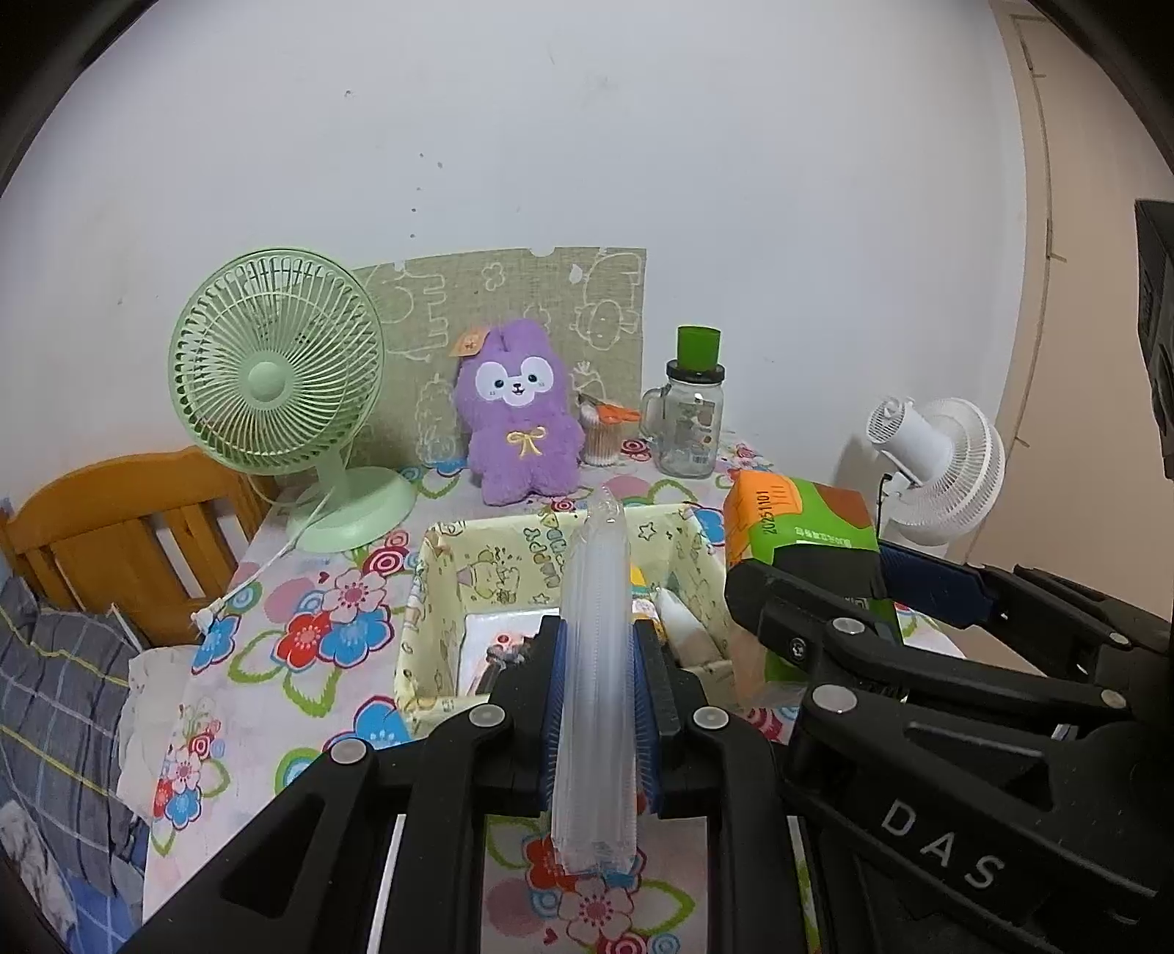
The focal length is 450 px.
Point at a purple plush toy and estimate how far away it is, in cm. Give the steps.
Position in the image: (511, 389)
Edges: (465, 423), (567, 401)
Span in pixels = sqrt((567 - 465)^2 + (423 - 401)^2) = 104 px
Real span: about 12.2 cm
Depth = focal length * real span / span in pixels = 450 * 12.2 / 104 = 52.8 cm
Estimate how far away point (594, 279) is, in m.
0.536
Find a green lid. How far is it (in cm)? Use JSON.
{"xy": [698, 343], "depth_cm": 48.4}
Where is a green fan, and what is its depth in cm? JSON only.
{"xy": [275, 376], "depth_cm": 29.1}
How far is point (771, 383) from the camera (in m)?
0.684
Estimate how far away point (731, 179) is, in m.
0.487
